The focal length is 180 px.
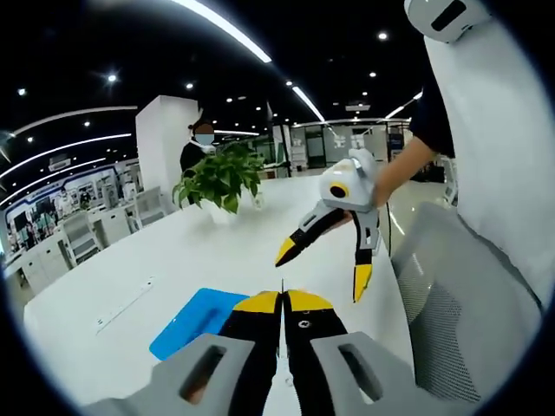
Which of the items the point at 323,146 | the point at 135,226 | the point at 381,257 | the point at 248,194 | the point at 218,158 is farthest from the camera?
the point at 323,146

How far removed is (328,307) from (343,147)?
5954mm

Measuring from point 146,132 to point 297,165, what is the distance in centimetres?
436.7

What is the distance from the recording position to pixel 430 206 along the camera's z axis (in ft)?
0.95

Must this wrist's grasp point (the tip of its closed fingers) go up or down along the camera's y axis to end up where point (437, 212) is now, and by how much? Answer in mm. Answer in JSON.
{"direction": "up", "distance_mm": 50}

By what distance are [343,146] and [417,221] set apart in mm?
5648

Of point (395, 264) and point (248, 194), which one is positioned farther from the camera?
point (248, 194)

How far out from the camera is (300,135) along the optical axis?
5.52 metres

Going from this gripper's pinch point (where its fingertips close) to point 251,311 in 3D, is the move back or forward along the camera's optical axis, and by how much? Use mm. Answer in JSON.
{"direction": "back", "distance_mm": 34}

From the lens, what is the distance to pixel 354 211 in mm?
253

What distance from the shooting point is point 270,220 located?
74.8 cm

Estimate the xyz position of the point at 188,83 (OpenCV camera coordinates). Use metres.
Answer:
(-1.792, -2.414, 2.593)

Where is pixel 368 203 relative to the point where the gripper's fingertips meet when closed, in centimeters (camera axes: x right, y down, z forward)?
(11.3, -6.5, 11.2)

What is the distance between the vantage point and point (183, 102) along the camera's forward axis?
2843 millimetres

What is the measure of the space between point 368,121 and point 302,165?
269.8 cm

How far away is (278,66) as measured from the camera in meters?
2.77

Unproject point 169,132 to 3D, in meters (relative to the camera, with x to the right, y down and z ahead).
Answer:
(-2.027, -1.383, 2.663)

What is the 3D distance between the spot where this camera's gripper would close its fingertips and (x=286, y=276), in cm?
28.9

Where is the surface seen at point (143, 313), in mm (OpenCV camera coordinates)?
(-302, 230, 265)

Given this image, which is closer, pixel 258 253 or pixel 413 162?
pixel 413 162

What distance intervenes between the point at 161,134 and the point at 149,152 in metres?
0.51

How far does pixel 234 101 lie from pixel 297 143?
2.42m

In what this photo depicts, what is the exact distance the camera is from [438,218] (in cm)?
26.1

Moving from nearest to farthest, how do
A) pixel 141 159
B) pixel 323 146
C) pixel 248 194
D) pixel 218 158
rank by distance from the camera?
pixel 218 158, pixel 248 194, pixel 141 159, pixel 323 146

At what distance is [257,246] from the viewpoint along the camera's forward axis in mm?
545

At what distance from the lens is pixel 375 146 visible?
5.11 meters

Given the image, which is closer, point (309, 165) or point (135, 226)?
point (135, 226)
